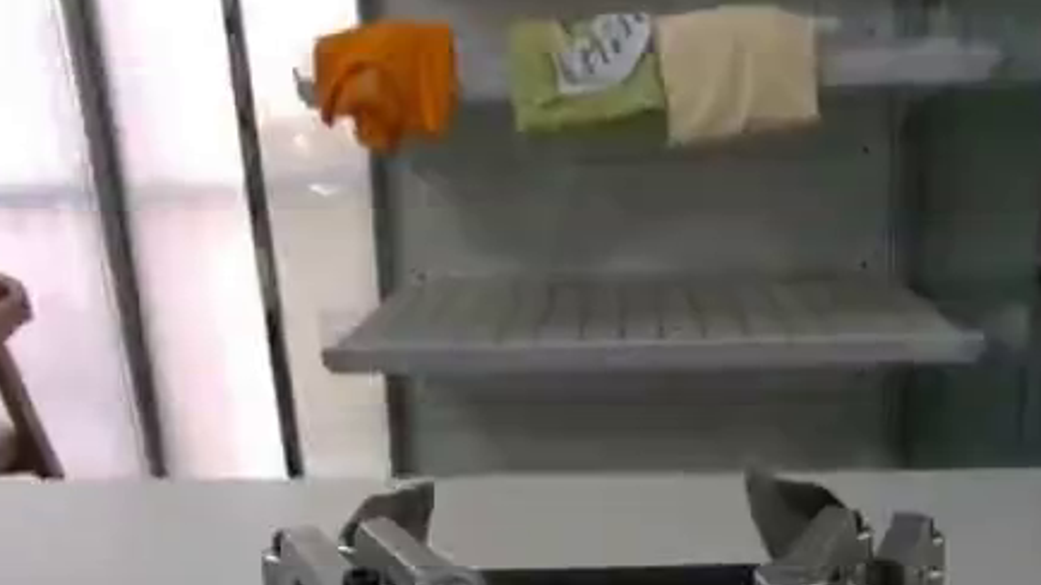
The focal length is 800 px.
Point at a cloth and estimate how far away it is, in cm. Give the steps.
Location: (737, 51)
Opposite edges: (666, 81), (816, 59)
Apparent span = √((816 - 666)² + (81 - 59)²) = 152 px
Physical span ≈ 18.7 cm
Depth = focal length · physical span / apparent span = 800 · 18.7 / 152 = 98.4 cm
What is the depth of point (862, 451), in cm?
146.1
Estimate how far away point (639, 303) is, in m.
1.27
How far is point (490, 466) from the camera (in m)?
1.53
